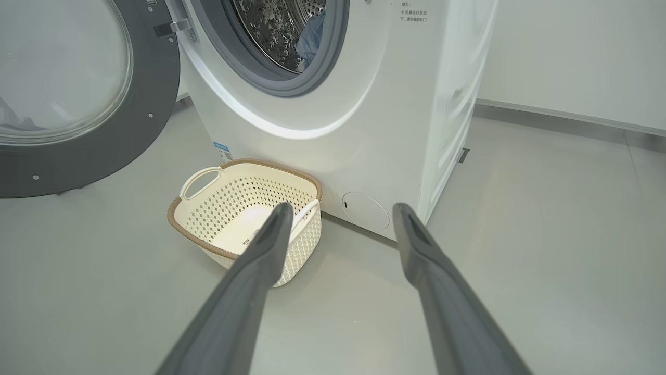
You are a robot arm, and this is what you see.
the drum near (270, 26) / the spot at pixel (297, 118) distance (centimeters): 19
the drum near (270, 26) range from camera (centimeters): 50
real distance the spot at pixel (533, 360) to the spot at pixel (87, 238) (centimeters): 106
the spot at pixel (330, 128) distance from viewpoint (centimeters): 45
